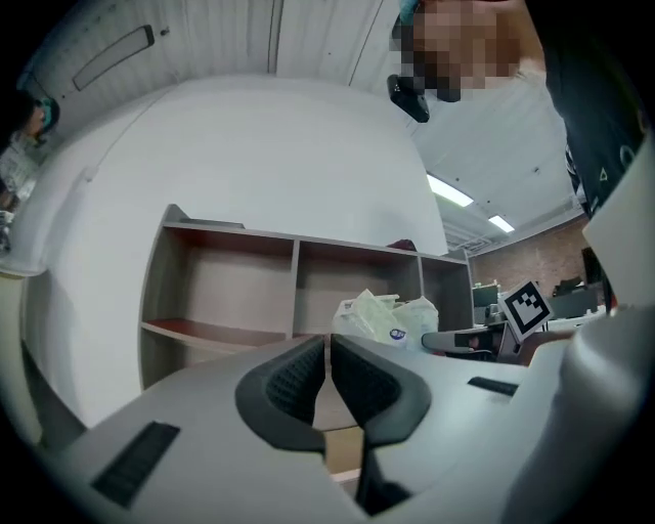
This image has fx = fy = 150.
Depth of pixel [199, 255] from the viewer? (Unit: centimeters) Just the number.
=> 35.3
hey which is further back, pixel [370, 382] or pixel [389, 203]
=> pixel [389, 203]
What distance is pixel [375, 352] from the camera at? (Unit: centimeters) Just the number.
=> 7.8
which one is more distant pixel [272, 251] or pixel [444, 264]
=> pixel [444, 264]
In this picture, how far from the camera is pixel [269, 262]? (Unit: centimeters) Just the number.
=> 39.8
